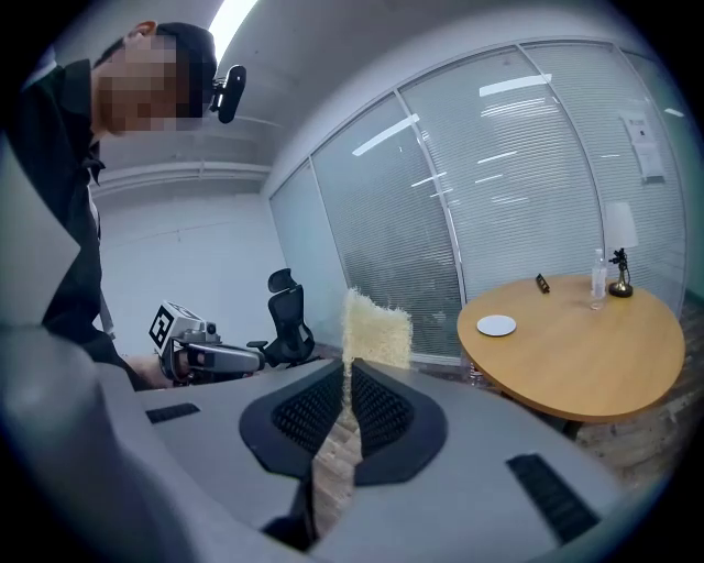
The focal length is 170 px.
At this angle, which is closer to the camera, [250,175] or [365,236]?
[365,236]

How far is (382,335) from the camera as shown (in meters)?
0.12

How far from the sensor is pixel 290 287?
147.4cm

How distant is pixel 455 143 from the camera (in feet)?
2.68

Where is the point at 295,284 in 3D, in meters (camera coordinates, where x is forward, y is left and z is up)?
(1.562, 0.559, -0.046)

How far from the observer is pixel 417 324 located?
4.646 ft

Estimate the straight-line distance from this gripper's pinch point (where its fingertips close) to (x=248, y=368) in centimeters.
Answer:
16.9

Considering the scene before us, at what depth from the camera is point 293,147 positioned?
1.65 meters

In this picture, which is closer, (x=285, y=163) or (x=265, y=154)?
(x=285, y=163)

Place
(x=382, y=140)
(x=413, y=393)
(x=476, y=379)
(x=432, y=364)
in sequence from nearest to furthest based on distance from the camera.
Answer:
(x=413, y=393), (x=476, y=379), (x=382, y=140), (x=432, y=364)

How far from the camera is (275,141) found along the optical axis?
1.81 metres

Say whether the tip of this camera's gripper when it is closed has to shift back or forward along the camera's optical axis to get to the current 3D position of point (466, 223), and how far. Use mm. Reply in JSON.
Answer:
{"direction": "forward", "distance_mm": 847}

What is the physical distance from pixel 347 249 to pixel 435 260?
2.753 feet

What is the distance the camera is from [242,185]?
2132 mm

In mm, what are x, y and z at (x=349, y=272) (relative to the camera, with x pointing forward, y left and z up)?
(1715, 39, 77)

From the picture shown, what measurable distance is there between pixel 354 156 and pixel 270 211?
5.667 ft

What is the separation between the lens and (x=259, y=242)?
2263 mm

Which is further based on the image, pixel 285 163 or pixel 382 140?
pixel 285 163

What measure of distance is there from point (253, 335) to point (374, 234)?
6.936 feet

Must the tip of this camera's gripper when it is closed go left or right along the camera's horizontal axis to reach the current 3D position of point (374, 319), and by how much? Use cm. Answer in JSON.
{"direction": "right", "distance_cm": 2.3}

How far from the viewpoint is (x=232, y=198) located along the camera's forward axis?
2.04 metres

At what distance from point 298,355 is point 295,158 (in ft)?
7.14

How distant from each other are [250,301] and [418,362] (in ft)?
7.36

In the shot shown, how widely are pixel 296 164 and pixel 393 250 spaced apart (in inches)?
60.57

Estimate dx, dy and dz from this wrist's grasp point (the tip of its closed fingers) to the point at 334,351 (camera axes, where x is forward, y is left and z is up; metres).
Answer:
(2.070, 0.242, -0.937)

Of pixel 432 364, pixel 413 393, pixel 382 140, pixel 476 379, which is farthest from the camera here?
pixel 432 364

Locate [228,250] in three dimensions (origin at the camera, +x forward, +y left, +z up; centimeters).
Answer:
(198.6, 174.0, 41.0)
